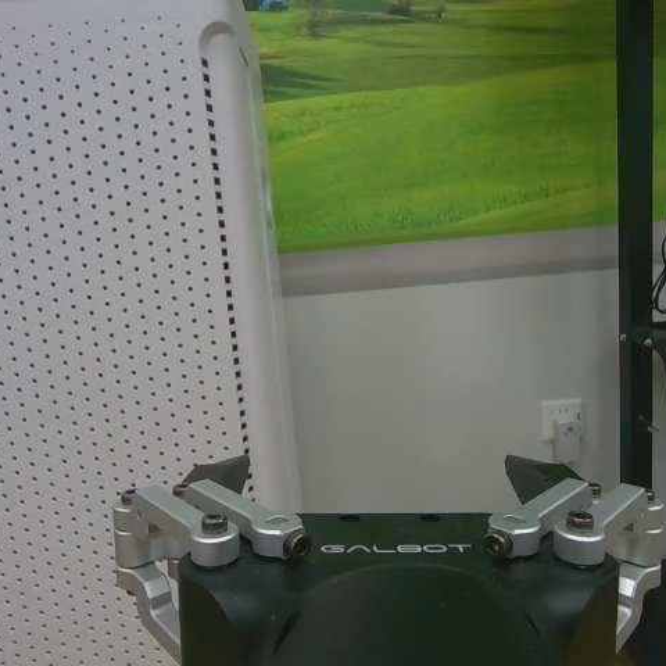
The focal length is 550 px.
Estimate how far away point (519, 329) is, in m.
1.093
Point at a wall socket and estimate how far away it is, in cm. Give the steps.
Pixel: (557, 410)
Edges: (541, 419), (582, 419)
Size in pixels = 582 - 541 = 41 px
Actual size: about 8.0 cm
Depth = focal length * actual size / size in pixels = 550 * 8.0 / 41 = 107.3 cm
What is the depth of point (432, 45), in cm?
101.0
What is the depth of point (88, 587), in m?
0.592
